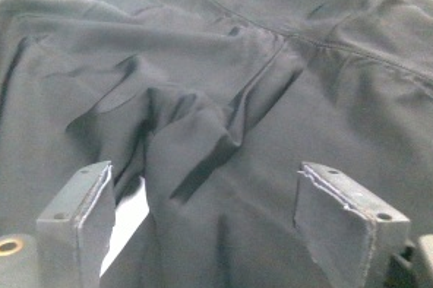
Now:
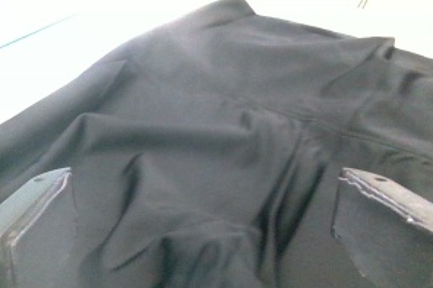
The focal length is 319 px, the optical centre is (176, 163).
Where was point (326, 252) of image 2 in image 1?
[287, 126]
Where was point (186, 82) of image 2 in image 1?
[186, 2]
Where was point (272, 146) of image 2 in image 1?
[255, 53]
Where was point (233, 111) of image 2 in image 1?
[225, 25]
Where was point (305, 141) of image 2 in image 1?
[284, 50]
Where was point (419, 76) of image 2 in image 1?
[399, 3]
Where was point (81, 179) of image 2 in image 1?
[83, 67]
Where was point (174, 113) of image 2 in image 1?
[172, 24]
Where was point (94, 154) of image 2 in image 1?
[97, 51]
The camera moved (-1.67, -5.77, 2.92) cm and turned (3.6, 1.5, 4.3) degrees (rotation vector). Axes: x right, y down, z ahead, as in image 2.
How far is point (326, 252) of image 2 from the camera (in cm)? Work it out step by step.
In image 1: (287, 126)
Lens distortion: small
With the camera's turn undone = (287, 126) rotated by (-3.6, -1.5, -4.3) degrees = (275, 139)
Disparity in y = 139 - 252 = -113 px
Pixels from centre = 139 - 163 = -24 px
Depth = (focal length * move down - pixels from centre * move ahead) / disparity = (319 * (-5.77) - (-24) * 2.92) / (-113) = (-1840.63 - (-70.08)) / (-113) = -1770.55 / (-113) = 15.7 cm
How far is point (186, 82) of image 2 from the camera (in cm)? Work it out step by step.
In image 1: (186, 2)
Lens distortion: small
With the camera's turn undone = (186, 2) rotated by (-3.6, -1.5, -4.3) degrees = (166, 26)
Disparity in y = 26 - 82 = -56 px
Pixels from centre = 26 - 163 = -137 px
Depth = (focal length * move down - pixels from centre * move ahead) / disparity = (319 * (-5.77) - (-137) * 2.92) / (-56) = (-1840.63 - (-400.04)) / (-56) = -1440.59 / (-56) = 25.7 cm
